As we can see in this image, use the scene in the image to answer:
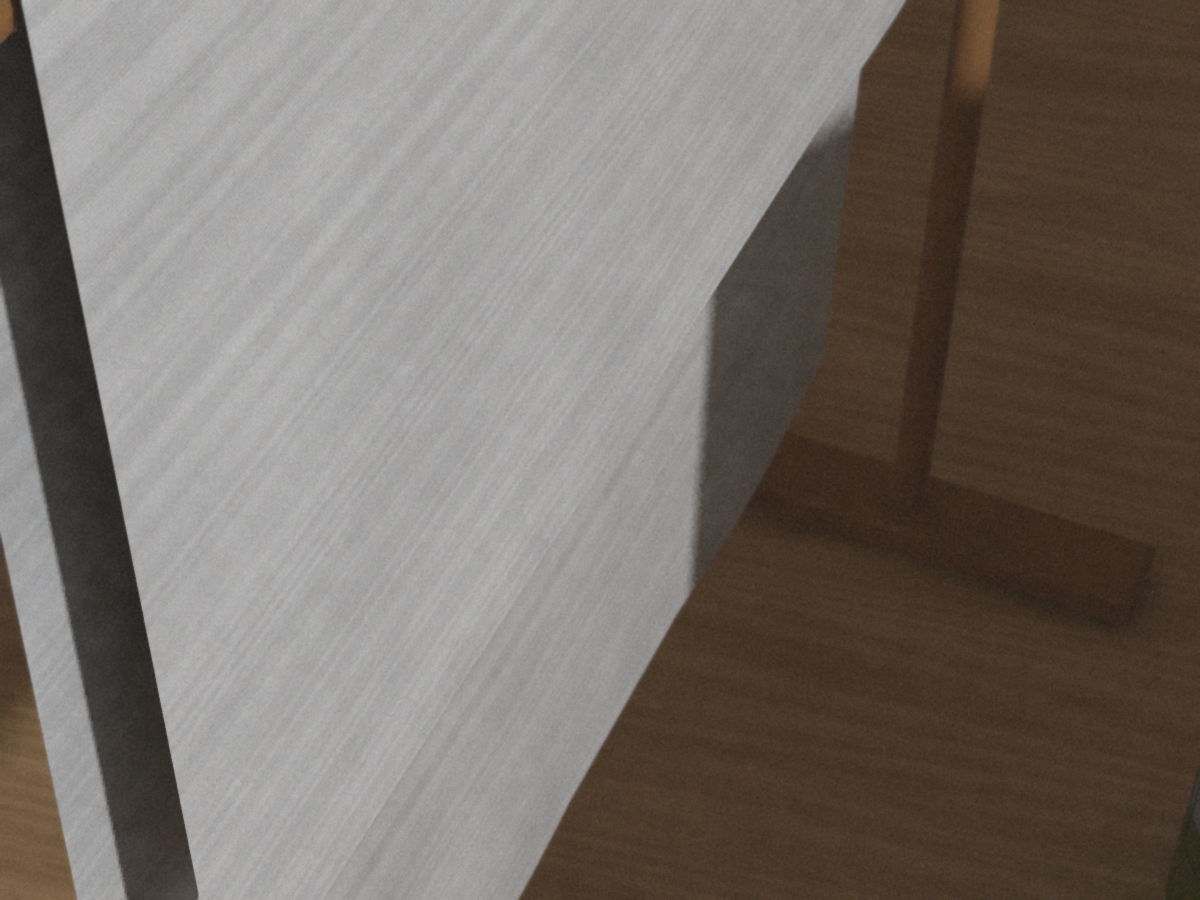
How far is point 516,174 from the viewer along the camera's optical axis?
0.37 meters

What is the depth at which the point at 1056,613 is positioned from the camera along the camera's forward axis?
798 millimetres

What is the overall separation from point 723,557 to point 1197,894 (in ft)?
0.66

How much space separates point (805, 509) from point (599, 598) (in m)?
0.27

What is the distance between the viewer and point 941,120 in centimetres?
70.9

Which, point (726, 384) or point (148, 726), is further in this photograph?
point (726, 384)

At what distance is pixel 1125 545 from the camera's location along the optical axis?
804 mm

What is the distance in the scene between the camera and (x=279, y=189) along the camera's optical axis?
29.7 centimetres

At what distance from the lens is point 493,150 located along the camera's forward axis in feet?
1.17

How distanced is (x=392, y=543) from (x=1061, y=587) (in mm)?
466

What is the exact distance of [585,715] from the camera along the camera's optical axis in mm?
582

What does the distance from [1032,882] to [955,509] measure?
141 millimetres

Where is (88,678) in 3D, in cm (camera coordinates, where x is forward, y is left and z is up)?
(33.1, 6.8, -3.1)

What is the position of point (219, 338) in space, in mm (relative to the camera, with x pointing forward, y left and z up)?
(294, 45, 13)

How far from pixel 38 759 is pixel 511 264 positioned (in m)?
0.42

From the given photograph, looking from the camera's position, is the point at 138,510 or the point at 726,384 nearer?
the point at 138,510

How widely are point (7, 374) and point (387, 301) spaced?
0.06 m

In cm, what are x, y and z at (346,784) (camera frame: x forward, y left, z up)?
(37.3, 3.8, -5.0)

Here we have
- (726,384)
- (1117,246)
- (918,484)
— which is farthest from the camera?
(1117,246)

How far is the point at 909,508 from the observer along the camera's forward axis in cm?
81.3

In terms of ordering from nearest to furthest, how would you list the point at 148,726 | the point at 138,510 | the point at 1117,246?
1. the point at 138,510
2. the point at 148,726
3. the point at 1117,246

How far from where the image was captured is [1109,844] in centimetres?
73.3

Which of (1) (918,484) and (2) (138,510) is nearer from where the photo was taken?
(2) (138,510)
